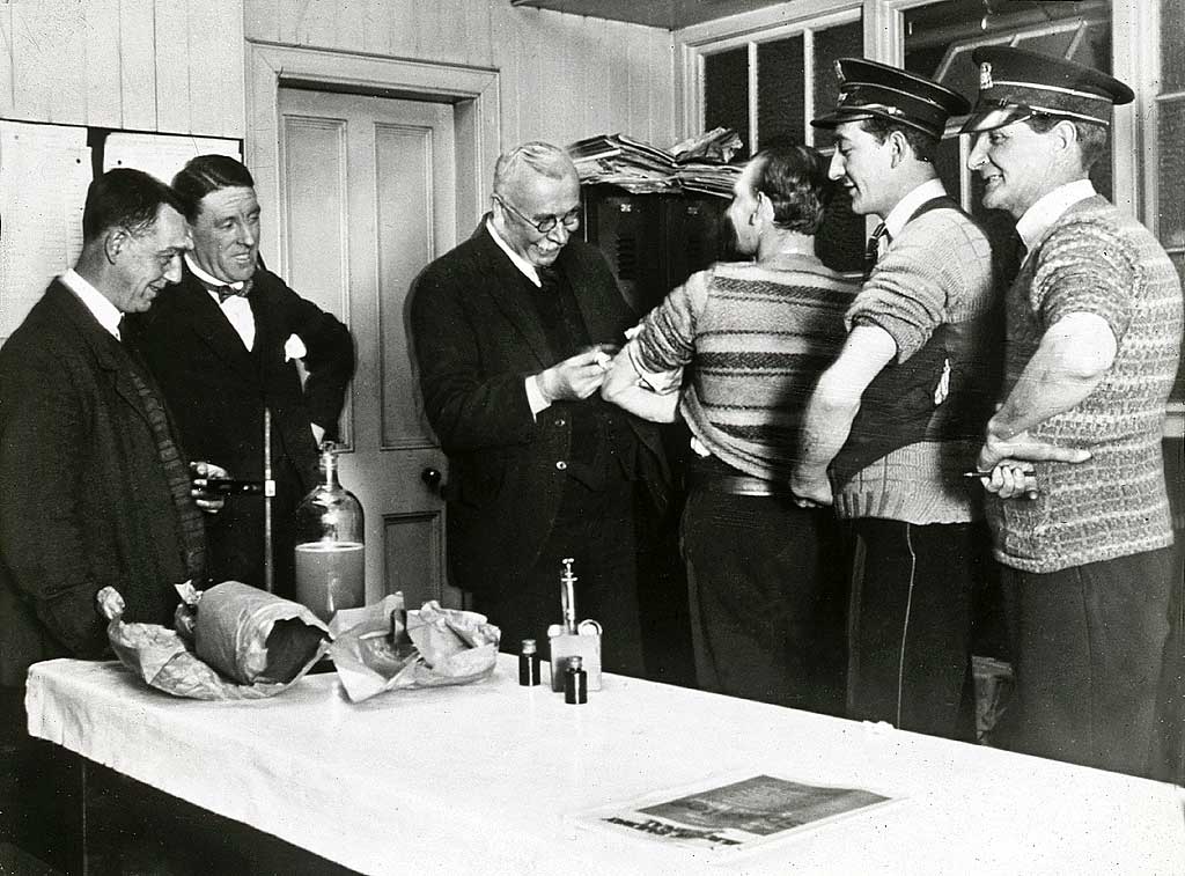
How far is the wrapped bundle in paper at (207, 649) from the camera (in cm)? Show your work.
Edges: (110, 646), (331, 639)
Actual size ≈ 35.9 cm
Size in the image = sqrt((331 - 110)^2 + (646 - 639)^2) = 221 px
Focal length ≈ 1290 px
Distance from the camera = focal length * actual size / size in the image = 1290 * 35.9 / 221 = 209.6 cm
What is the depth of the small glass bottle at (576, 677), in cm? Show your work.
Edges: (575, 656), (575, 704)
Actual size ≈ 7.7 cm
Size in the image = 704 - 656 = 48 px
Distance from the camera = focal length * actual size / size in the image = 1290 * 7.7 / 48 = 206.9 cm
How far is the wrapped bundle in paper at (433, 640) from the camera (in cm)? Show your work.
Edges: (330, 658), (498, 629)
Actual size ≈ 28.5 cm
Size in the image = sqrt((498 - 330)^2 + (658 - 629)^2) = 170 px
Distance from the camera = focal length * actual size / size in the image = 1290 * 28.5 / 170 = 216.3 cm
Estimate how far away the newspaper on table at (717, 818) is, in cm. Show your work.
Edges: (580, 824), (892, 798)
Actual size ≈ 34.6 cm
Size in the image = sqrt((892 - 580)^2 + (824 - 798)^2) = 313 px
Distance from the camera = focal length * actual size / size in the image = 1290 * 34.6 / 313 = 142.6 cm
